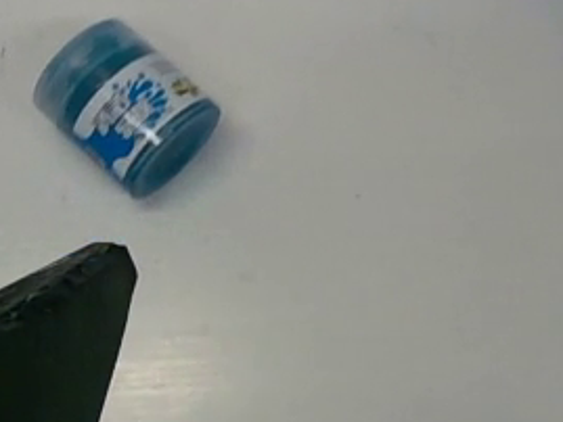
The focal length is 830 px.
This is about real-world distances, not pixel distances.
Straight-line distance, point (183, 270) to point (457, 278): 15.1 centimeters.
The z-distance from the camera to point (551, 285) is 46.0 centimeters.
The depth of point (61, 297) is 12.6 centimeters.
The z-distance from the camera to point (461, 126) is 48.1 centimeters.
